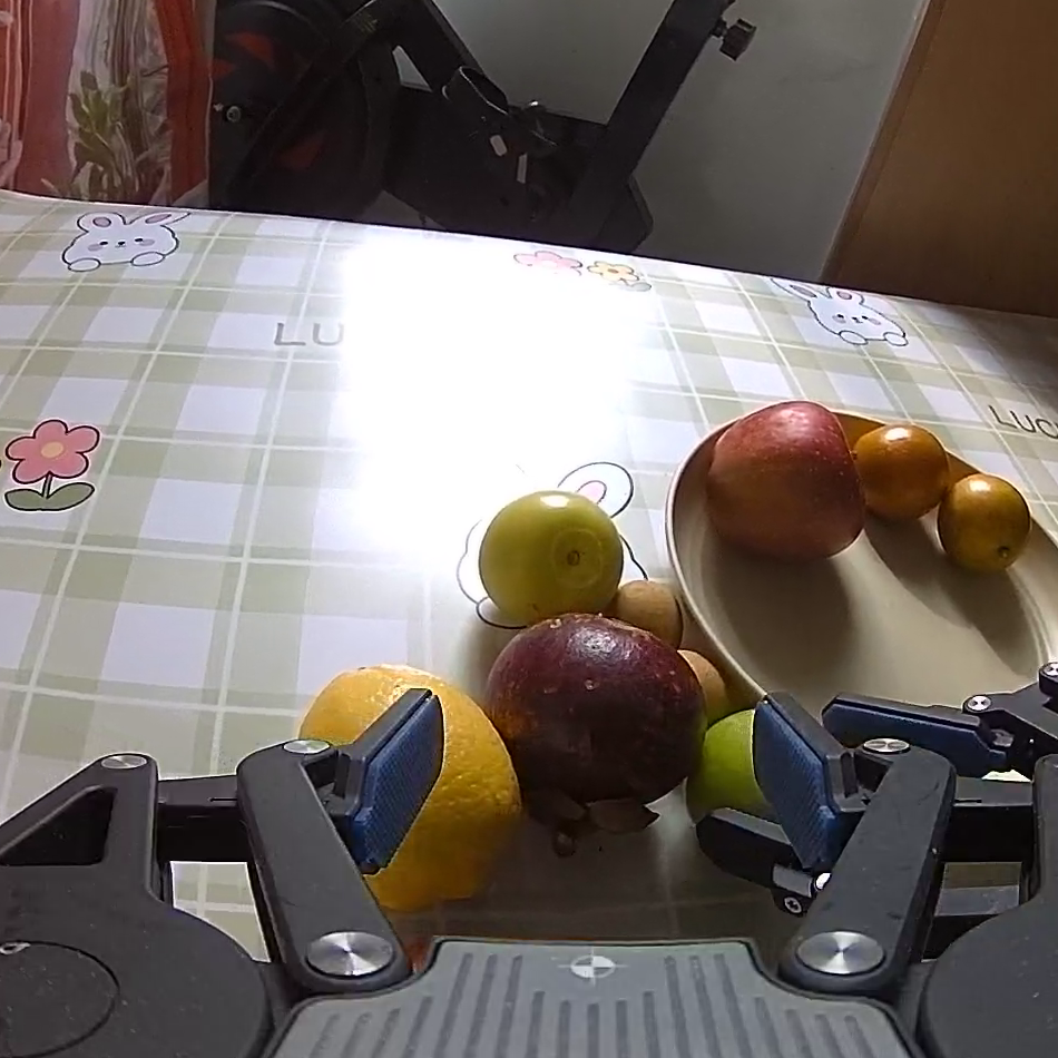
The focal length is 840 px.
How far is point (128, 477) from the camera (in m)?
0.289
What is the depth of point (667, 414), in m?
0.395
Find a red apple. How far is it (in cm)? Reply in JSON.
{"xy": [785, 485], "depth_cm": 29.6}
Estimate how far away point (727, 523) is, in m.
0.312
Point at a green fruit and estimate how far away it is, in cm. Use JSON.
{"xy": [730, 757], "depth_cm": 21.5}
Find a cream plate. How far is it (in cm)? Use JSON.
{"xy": [891, 618], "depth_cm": 32.0}
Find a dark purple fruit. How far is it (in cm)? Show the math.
Location: (596, 707)
Edge pixels: (559, 616), (644, 826)
Size in the image = √((644 − 559)² + (826 − 616)²) = 227 px
Actual size ≈ 6.0 cm
Depth = focal length × actual size / size in the image = 840 × 6.0 / 227 = 22.2 cm
